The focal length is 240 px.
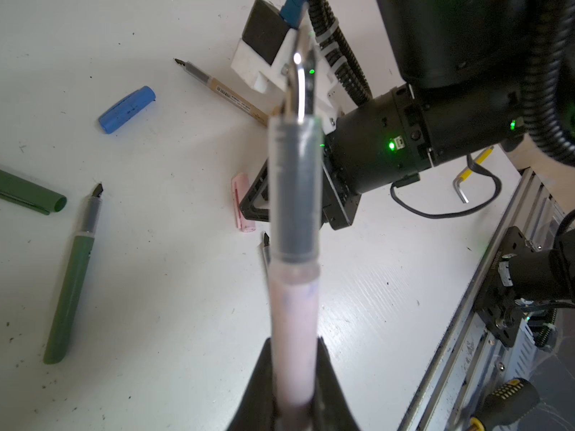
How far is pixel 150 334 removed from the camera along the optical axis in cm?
18.9

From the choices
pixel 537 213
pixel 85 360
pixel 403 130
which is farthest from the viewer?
pixel 537 213

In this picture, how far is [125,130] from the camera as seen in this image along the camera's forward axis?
229mm

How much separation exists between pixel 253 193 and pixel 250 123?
11.4cm

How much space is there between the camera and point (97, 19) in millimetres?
253

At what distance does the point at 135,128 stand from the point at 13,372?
189 mm

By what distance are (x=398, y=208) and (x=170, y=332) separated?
0.297 m

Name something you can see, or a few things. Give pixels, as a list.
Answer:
- slim pale pink pen [295,291]

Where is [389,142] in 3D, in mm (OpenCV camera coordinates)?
(64, -43, 148)

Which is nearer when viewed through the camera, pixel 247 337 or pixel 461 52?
pixel 461 52

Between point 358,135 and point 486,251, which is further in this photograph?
point 486,251

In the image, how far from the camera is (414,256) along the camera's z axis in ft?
1.030

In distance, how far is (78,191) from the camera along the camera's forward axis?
0.201 metres

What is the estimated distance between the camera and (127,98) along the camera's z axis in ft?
0.752

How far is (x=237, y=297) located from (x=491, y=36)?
0.227 metres

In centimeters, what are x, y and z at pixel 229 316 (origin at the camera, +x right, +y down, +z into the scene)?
(-5.0, 8.3, 21.2)

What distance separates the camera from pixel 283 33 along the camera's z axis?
156 mm

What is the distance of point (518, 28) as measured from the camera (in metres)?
0.095
